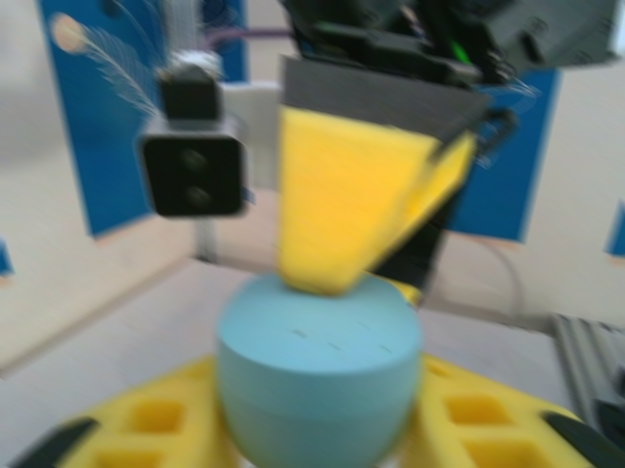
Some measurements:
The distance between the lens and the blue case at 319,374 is 5.9 cm.
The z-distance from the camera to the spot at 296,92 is 9.2 cm.
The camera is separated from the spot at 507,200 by 63.9 cm.
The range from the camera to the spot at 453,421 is 7.1 cm.
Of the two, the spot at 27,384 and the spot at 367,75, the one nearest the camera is the spot at 367,75.
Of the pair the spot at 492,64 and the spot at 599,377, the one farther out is the spot at 599,377.
